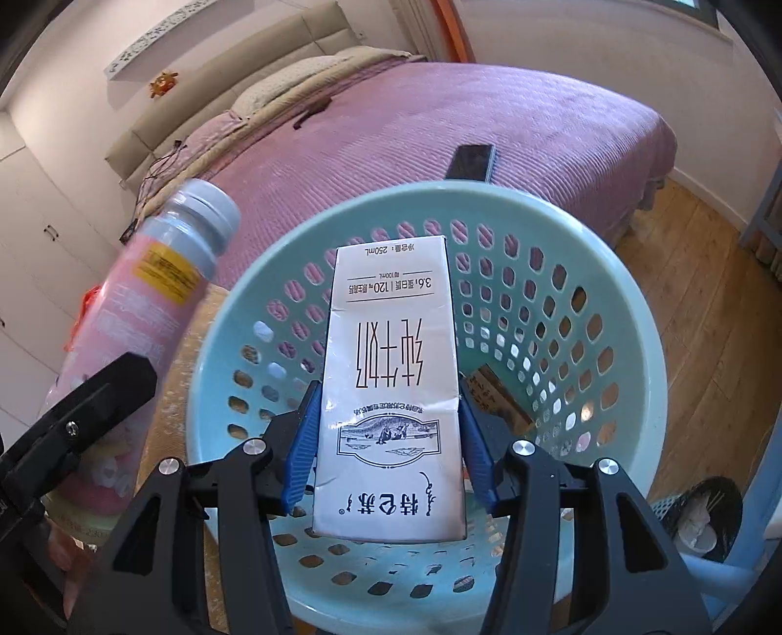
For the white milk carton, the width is 52 mm.
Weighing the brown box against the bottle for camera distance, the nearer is the bottle.
